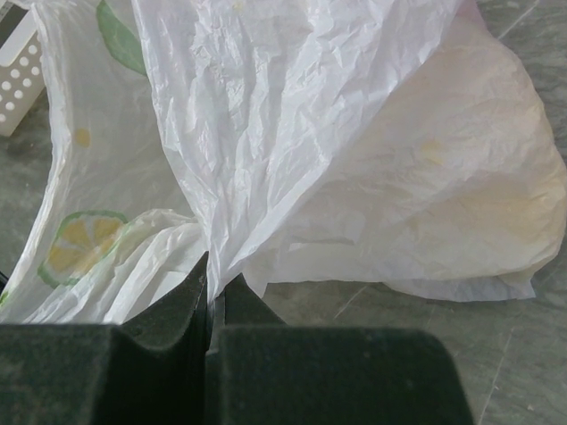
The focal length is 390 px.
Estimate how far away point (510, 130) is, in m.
0.182
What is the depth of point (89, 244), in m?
0.212
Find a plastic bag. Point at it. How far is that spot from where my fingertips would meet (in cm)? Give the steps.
Where the fingertips would meet: at (218, 261), depth ≈ 14.9 cm
Plastic bag: at (404, 209), depth ≈ 18.9 cm
Ahead = object depth − fingertip depth = 18.9 − 14.9 = 4.0 cm
Right of the fingertips ≈ 8.9 cm
Down from the fingertips ≈ -2.0 cm
Distance = √(ahead² + right² + down²) = √(4.0² + 8.9² + (-2.0)²) = 10.0 cm
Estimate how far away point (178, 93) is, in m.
0.135
